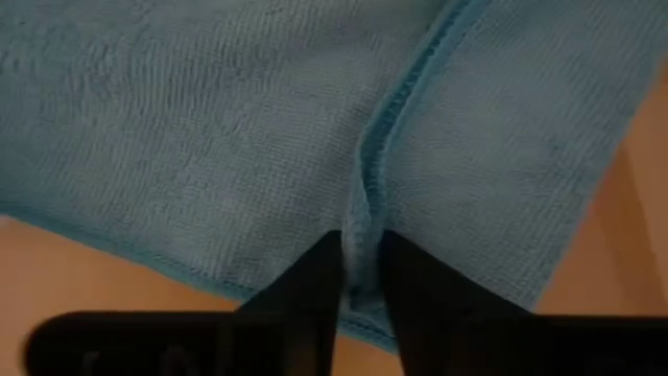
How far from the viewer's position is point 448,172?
0.10m

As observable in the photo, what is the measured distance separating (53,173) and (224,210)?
5.5 cm

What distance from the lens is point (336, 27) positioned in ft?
0.35

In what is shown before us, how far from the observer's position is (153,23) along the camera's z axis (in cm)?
10.6

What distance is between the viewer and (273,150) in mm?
103

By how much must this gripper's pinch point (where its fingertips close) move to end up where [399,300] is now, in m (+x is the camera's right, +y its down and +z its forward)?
(0.006, 0.008, -0.025)

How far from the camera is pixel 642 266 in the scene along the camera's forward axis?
106 mm

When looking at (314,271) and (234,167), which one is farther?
(234,167)

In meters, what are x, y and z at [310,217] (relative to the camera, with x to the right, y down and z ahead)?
(-0.008, 0.008, 0.102)

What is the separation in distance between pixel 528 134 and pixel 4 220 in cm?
16.5

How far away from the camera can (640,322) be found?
0.04 meters

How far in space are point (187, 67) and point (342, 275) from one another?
79 millimetres

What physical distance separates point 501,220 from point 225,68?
0.10m

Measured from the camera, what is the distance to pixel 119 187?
0.10m

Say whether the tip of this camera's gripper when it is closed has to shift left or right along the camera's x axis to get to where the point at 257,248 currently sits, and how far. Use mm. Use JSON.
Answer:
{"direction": "left", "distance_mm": 34}

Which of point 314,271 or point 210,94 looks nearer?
point 314,271

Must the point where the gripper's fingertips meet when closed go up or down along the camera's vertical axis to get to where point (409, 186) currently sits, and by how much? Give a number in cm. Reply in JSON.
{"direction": "up", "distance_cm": 2.1}

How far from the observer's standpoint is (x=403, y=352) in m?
0.08

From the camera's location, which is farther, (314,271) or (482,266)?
(482,266)

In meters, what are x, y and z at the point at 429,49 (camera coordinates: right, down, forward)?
(0.029, -0.044, 0.104)

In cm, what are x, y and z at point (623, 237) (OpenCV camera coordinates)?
(9.2, 1.5, 10.7)

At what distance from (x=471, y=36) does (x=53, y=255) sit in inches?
5.80

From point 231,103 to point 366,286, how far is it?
0.07 meters

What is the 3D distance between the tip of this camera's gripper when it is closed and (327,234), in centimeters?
1.7

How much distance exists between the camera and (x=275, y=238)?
0.335ft
